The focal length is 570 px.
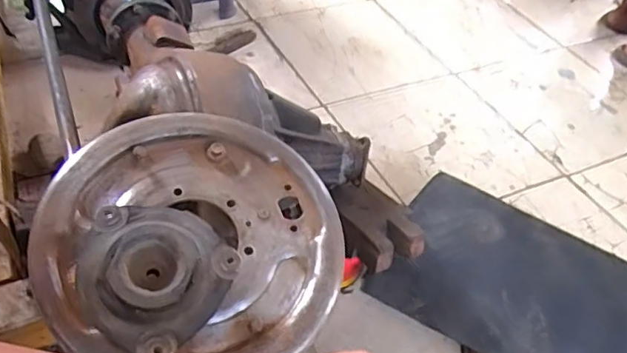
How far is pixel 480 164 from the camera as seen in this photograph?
4.117 feet

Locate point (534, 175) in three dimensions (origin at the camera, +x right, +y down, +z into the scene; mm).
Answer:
(469, -1, 1248)

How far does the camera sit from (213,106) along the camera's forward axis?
2.178ft

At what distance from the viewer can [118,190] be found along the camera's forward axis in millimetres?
580

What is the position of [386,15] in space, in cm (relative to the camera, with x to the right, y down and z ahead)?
(20.0, -45.2, 162.6)

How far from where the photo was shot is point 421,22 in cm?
160.1

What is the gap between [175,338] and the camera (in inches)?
18.61

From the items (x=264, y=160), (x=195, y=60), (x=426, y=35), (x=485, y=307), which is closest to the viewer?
(x=264, y=160)

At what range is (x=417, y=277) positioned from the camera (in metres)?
0.90

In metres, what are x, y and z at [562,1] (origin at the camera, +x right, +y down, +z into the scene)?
(0.724, -0.513, 1.725)

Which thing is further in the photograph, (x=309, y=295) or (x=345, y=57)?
(x=345, y=57)

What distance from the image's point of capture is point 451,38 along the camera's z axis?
61.58 inches

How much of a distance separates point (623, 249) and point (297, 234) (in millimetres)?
821

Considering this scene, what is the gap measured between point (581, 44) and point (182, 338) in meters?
1.48

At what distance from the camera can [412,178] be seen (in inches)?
47.75

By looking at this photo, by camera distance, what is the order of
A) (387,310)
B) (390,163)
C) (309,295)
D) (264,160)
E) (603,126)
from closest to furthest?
(309,295), (264,160), (387,310), (390,163), (603,126)

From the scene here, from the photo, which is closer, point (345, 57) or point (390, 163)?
point (390, 163)

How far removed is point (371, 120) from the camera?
1.30 m

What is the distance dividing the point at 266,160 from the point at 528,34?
1246 mm

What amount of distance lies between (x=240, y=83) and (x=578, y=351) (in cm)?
60.1

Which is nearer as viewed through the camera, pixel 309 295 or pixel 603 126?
pixel 309 295

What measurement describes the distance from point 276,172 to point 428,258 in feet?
1.25

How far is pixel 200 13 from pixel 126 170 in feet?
3.21
